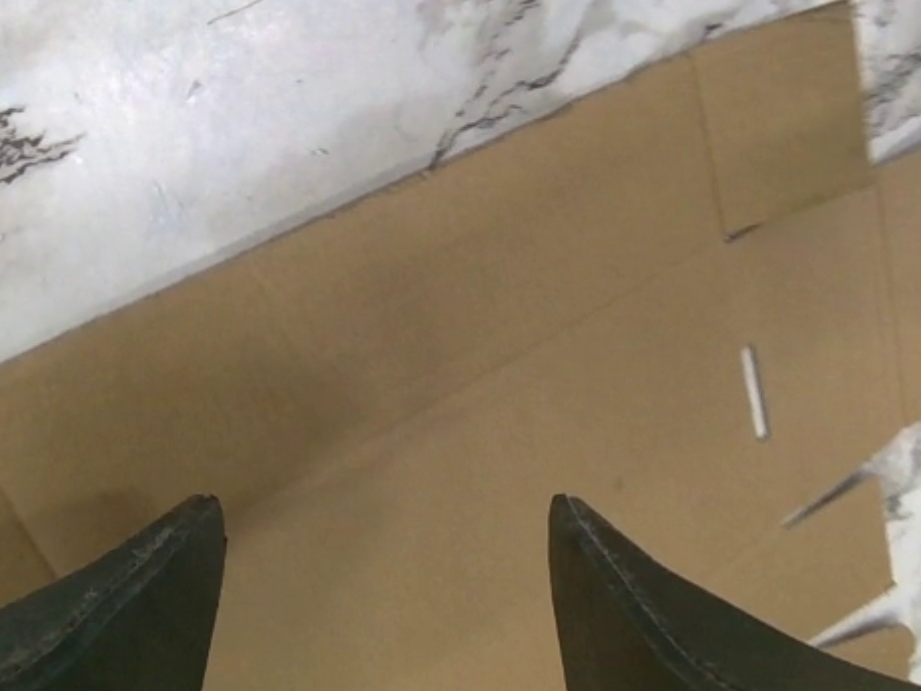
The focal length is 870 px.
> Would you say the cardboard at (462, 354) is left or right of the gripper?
I'd say right.
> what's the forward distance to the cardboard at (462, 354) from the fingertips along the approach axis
I'd say 5.1 cm.
